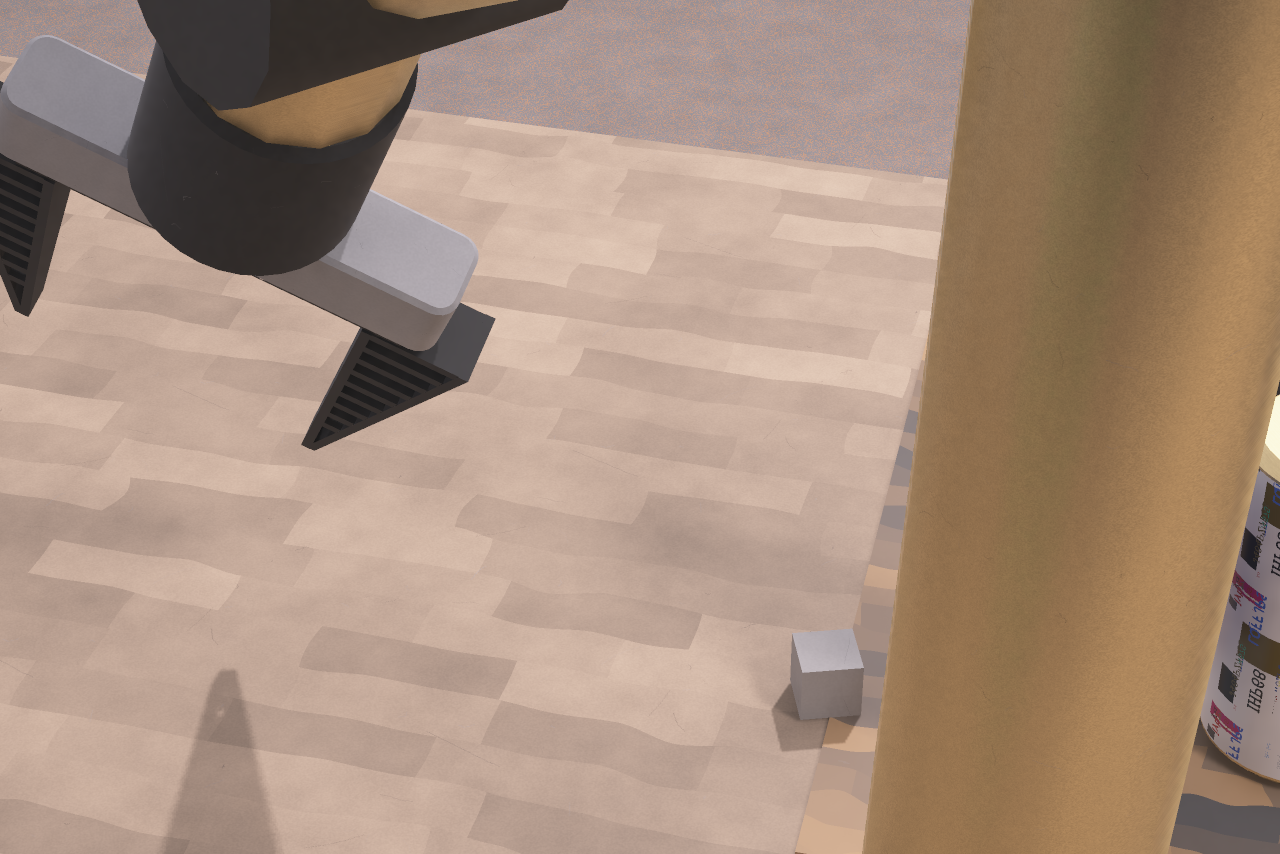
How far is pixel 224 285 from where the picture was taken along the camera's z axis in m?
1.086

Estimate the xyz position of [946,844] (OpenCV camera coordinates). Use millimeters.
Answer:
(61, 84, 499)

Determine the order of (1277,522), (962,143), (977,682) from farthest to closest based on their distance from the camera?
(1277,522) > (977,682) > (962,143)

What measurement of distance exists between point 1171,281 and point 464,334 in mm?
396

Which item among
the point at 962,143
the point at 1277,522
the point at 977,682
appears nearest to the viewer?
the point at 962,143

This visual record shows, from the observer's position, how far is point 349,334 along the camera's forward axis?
1.053 metres

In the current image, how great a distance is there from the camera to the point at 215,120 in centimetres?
65.3

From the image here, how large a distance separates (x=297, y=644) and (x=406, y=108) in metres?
0.273

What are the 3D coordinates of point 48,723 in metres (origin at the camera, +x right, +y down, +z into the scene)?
(-0.202, 0.101, 0.851)

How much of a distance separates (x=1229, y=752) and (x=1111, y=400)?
1.426 feet

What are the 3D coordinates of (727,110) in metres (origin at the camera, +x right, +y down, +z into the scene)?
(0.099, -0.359, 2.825)

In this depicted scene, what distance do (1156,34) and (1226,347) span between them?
0.209ft

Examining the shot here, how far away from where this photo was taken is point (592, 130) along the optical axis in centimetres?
278.7

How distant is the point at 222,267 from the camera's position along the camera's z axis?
0.715 metres

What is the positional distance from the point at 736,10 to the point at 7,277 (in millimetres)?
2284

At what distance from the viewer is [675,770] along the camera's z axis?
0.831 metres

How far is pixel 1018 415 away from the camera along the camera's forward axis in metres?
0.432

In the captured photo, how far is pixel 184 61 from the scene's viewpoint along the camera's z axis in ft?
2.001

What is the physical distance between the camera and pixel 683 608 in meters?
0.901

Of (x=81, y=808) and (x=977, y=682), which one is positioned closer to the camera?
(x=977, y=682)

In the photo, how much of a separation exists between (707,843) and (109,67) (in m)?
0.307

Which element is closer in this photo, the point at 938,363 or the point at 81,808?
the point at 938,363
